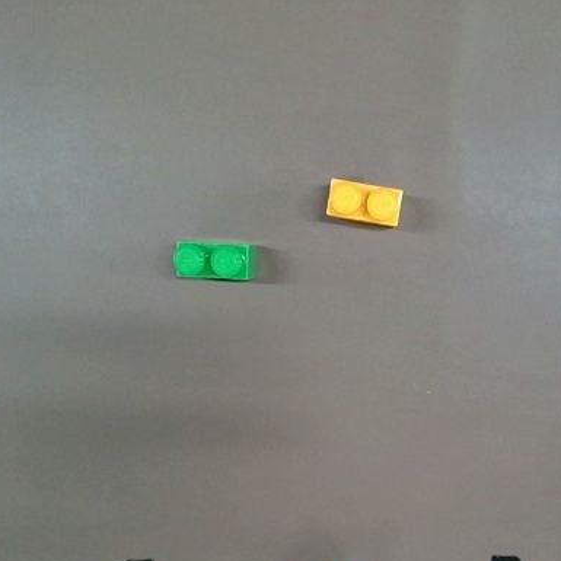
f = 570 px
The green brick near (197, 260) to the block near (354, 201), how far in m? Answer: About 0.143 m.
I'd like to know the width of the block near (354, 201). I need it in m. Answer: About 0.031 m.
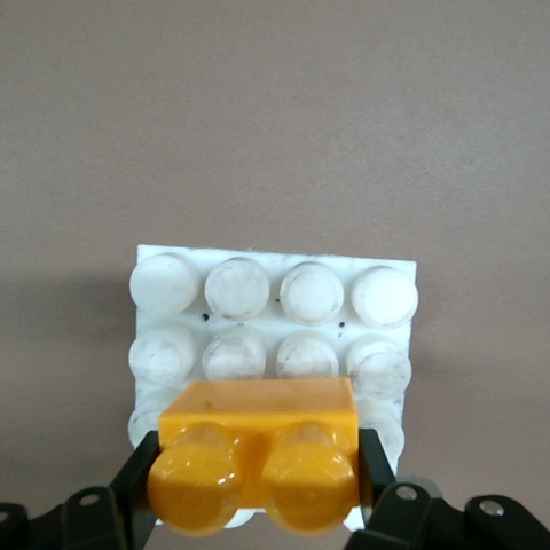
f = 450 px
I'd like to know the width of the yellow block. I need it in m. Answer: About 0.058 m.
